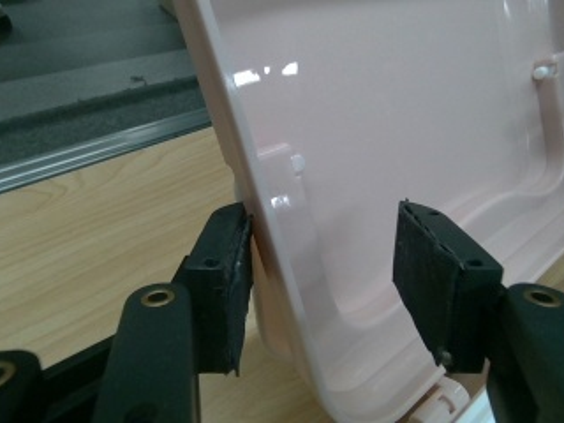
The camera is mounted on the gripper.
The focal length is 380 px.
Give a pixel on the lid, and its distance along the optical axis in centimeters.
(402, 113), 17 cm
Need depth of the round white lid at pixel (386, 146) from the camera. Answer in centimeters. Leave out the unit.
no round white lid visible
how far away is point (231, 328) from the camera in this shot
Answer in centimeters. Leave out the unit.
8
